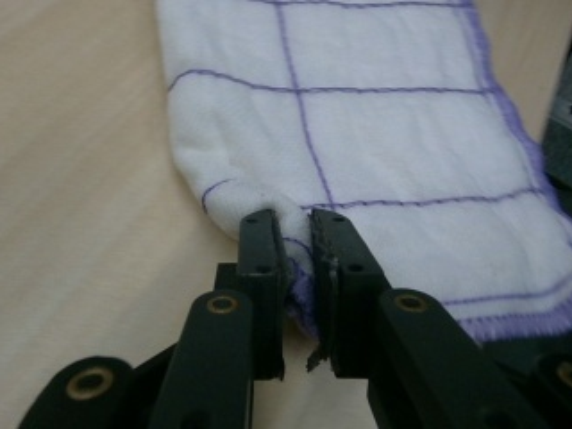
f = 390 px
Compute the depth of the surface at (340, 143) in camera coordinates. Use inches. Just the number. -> 5.3
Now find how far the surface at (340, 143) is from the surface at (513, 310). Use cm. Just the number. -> 7.3
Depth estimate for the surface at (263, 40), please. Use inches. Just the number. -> 6.0
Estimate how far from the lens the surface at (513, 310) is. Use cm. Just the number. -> 11.6
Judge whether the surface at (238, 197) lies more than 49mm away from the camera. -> yes
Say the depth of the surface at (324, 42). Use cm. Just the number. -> 16.5
